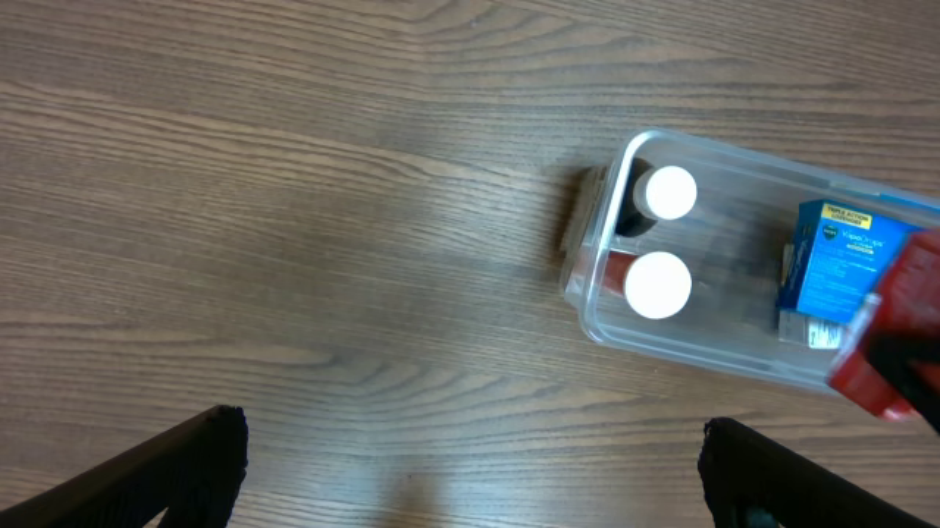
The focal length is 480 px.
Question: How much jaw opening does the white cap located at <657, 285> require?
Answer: It's about 3.4cm across.

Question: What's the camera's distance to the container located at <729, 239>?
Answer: About 39.0cm from the camera.

